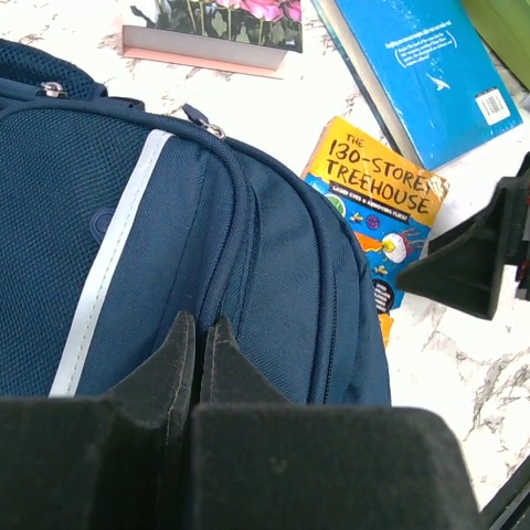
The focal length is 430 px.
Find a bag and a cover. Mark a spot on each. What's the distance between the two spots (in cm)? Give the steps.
Bag: at (49, 218), depth ~ 16.5 cm
Cover: at (264, 22), depth ~ 37.2 cm
Offset across the image ~ 22.0 cm
Depth offset = 37.2 - 16.5 = 20.7 cm
Straight-line distance = sqrt(offset across the image**2 + depth offset**2) = sqrt(22.0**2 + 20.7**2) = 30.2 cm
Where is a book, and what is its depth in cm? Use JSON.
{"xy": [426, 72], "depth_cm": 43.7}
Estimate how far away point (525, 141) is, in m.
0.495
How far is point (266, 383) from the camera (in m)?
0.087
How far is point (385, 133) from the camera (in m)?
0.443
